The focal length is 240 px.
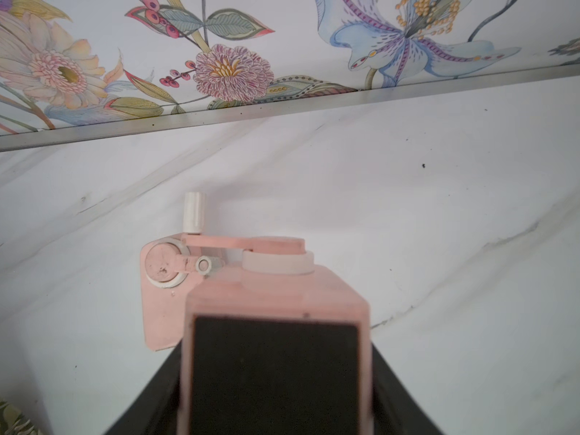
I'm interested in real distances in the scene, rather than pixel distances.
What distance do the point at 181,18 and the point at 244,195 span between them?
155mm

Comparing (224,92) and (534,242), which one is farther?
(224,92)

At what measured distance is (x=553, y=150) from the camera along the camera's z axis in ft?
0.813

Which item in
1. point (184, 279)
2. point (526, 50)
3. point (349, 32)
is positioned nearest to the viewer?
point (184, 279)

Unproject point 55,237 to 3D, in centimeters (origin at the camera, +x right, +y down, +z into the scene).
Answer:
(-27.6, 2.2, 26.0)

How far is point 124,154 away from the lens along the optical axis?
0.277 metres

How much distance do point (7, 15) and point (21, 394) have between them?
33.0 cm

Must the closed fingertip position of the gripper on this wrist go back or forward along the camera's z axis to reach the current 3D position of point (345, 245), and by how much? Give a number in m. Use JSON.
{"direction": "forward", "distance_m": 0.143}

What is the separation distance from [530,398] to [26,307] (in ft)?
1.558

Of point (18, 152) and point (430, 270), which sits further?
point (18, 152)

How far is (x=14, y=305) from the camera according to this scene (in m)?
0.246

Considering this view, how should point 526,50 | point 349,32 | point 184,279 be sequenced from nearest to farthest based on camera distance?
1. point 184,279
2. point 349,32
3. point 526,50

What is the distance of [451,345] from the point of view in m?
0.218

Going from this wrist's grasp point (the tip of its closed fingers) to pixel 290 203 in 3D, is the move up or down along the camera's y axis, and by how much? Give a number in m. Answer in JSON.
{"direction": "up", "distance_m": 0.061}

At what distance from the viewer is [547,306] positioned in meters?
0.221

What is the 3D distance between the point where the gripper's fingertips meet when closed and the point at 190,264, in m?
0.098

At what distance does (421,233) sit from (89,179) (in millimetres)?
371

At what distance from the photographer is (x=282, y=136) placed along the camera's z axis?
268 millimetres

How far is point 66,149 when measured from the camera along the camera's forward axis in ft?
0.933

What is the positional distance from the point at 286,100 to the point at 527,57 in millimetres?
251

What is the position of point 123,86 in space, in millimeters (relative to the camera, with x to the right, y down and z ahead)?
(-184, -135, 247)

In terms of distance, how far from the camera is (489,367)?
0.214 meters

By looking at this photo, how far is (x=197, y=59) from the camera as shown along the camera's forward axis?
0.228 metres

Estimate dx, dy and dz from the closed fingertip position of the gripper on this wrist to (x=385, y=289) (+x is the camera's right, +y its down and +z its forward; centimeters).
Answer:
(9.3, 1.2, 13.3)

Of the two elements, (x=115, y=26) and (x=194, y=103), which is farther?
(x=194, y=103)

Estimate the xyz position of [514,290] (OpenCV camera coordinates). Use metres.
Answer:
(0.184, 0.056, 0.224)

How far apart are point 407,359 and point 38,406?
35.2 cm
